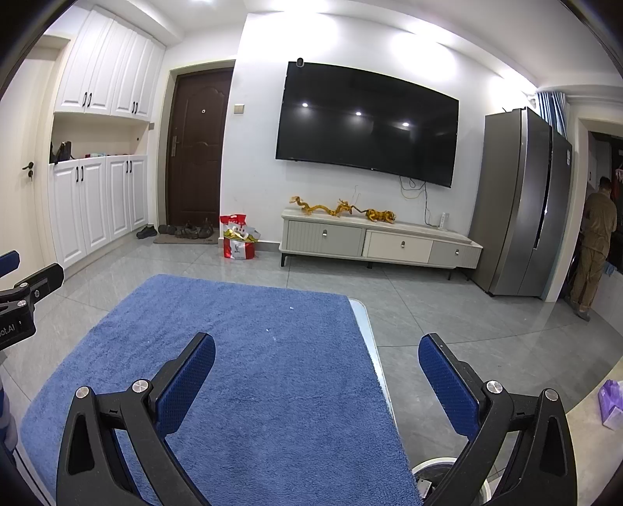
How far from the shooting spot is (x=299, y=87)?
151.4 cm

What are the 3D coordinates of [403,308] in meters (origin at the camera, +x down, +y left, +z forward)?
(0.272, -0.555, 1.449)

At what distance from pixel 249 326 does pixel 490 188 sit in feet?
7.585

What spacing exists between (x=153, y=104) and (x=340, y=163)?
2308 mm

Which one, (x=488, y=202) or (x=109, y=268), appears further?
(x=488, y=202)

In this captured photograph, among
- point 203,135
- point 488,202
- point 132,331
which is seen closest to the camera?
point 132,331

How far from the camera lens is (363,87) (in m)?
1.519

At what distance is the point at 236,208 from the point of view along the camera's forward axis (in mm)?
1953

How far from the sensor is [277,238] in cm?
204.9

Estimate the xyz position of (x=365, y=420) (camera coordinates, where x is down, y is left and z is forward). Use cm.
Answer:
(21.0, -6.6, 27.4)

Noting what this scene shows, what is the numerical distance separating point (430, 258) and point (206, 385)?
1.950 m

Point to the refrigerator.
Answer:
[522,202]

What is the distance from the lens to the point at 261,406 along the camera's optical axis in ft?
0.931

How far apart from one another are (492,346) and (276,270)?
5.186 ft

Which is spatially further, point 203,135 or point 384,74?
point 203,135

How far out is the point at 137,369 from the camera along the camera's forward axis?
0.285 m

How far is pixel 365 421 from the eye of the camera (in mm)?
273

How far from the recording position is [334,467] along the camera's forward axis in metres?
0.207
